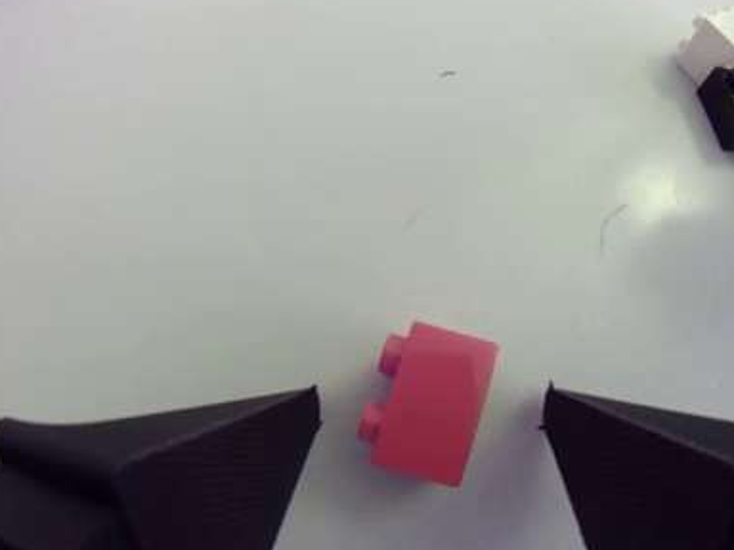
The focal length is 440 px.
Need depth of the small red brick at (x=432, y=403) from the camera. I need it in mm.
approx. 86 mm
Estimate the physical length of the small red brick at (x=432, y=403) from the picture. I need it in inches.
approx. 1.2 in
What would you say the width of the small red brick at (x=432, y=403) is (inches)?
approx. 0.8 in
